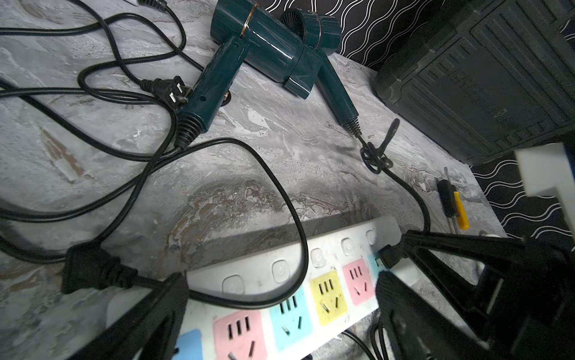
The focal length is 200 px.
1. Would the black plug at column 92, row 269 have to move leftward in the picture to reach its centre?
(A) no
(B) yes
(A)
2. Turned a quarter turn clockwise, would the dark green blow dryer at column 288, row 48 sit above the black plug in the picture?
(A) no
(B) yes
(A)
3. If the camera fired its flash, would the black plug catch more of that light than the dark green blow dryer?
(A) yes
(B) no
(A)
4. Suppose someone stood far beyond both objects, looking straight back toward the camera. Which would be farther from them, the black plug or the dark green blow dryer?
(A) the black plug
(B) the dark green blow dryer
(A)
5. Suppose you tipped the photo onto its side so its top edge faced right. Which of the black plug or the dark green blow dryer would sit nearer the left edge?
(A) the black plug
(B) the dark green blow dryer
(A)
